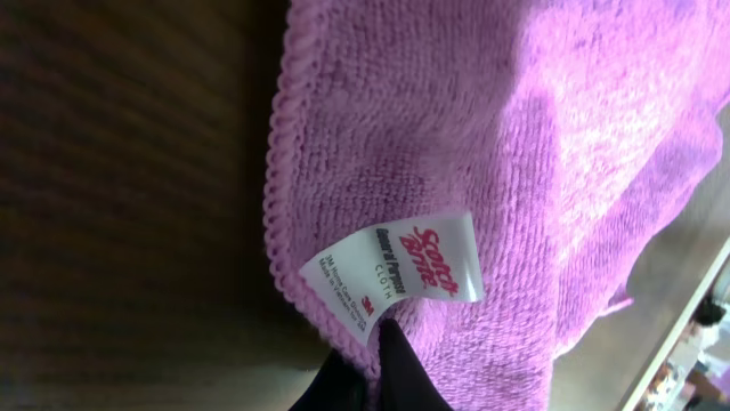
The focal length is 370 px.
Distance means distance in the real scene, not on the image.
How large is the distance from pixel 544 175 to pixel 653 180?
119 mm

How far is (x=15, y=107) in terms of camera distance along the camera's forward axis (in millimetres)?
40

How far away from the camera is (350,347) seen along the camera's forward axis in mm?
73

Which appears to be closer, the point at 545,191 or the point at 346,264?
the point at 346,264

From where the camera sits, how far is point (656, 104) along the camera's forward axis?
14.9 centimetres

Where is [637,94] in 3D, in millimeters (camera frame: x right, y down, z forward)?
(101, -42, 137)

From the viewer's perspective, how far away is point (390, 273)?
88mm

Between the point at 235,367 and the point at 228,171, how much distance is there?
4.3 centimetres

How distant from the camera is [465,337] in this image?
0.387ft

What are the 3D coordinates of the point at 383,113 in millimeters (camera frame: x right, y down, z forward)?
(3, -18, 72)

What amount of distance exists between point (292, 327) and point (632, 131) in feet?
0.485

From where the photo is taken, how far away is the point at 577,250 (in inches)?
6.18

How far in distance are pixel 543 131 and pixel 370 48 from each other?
6.6 centimetres

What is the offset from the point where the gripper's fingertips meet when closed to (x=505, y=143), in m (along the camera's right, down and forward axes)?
(0.038, -0.051, 0.005)

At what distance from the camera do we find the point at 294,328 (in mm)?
82

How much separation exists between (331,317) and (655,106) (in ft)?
0.516

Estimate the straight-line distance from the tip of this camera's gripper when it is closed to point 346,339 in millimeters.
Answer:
19

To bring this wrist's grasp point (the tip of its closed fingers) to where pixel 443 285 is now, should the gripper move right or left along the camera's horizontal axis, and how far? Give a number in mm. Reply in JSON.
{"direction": "right", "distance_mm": 18}

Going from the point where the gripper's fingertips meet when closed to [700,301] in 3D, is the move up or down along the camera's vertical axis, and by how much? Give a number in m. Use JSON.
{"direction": "down", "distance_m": 0.236}

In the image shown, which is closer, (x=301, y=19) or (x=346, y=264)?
(x=301, y=19)

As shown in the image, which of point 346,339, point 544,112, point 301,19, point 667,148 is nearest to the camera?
point 301,19

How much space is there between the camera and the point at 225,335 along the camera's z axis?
2.80 inches

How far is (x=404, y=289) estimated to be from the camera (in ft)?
0.297

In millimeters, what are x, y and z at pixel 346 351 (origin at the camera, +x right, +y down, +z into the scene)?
(-4, 28, 71)

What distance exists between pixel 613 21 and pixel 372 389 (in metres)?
0.125

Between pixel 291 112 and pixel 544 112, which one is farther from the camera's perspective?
pixel 544 112

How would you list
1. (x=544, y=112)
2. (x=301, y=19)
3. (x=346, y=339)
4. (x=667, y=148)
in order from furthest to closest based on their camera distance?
(x=667, y=148) → (x=544, y=112) → (x=346, y=339) → (x=301, y=19)
